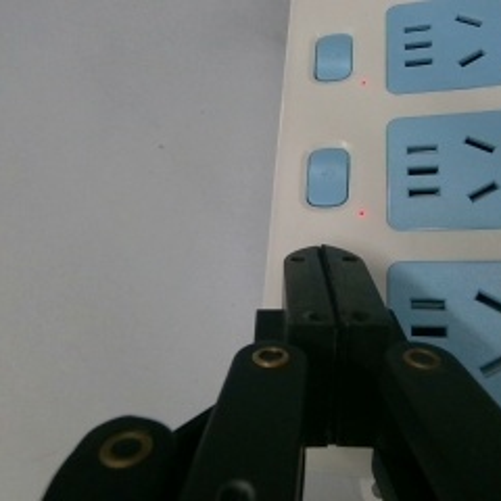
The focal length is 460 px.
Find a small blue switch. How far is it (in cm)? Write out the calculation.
Pixel: (332, 67)
Endpoints: (316, 57), (351, 57)
Span in the image = 351 - 316 = 35 px
True span ~ 1.1 cm
Depth = focal length * true span / span in the image = 460 * 1.1 / 35 = 14.5 cm
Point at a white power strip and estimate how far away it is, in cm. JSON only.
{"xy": [412, 180], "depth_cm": 11.7}
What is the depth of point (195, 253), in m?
0.158
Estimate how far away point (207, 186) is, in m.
0.167
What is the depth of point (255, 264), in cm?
15.1
